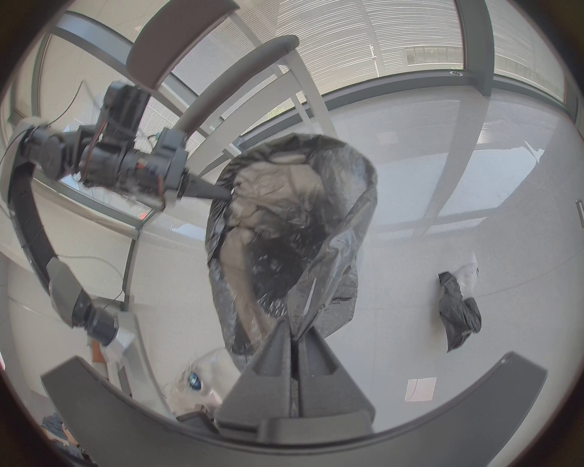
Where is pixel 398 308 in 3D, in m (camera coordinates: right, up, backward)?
(0.269, -0.188, -0.322)

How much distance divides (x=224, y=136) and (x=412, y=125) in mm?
660

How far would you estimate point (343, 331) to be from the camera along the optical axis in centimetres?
37.2

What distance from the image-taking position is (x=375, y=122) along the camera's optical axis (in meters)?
0.52

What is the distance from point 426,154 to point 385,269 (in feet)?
1.33

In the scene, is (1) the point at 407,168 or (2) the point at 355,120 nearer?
(1) the point at 407,168

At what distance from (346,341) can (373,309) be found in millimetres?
112

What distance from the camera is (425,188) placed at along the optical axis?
368 mm

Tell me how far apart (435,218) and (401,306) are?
251 mm

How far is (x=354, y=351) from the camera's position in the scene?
1.105 ft

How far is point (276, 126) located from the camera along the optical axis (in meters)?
0.78

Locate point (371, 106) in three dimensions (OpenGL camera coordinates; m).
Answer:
(0.375, 0.591, -0.556)

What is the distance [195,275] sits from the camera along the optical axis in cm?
80.4

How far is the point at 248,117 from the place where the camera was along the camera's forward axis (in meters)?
0.23

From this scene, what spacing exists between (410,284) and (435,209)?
22.0cm

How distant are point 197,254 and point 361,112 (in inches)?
45.49

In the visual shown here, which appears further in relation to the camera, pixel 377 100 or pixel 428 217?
pixel 377 100

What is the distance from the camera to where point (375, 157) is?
0.48m

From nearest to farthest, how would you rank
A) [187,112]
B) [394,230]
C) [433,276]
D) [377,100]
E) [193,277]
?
1. [187,112]
2. [433,276]
3. [394,230]
4. [377,100]
5. [193,277]

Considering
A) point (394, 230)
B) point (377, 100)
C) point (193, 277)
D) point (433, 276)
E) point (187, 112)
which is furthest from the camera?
point (193, 277)

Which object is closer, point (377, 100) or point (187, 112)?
point (187, 112)

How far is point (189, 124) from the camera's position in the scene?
0.20 meters

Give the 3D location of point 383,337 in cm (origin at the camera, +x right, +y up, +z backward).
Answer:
(23.1, -26.2, -31.5)
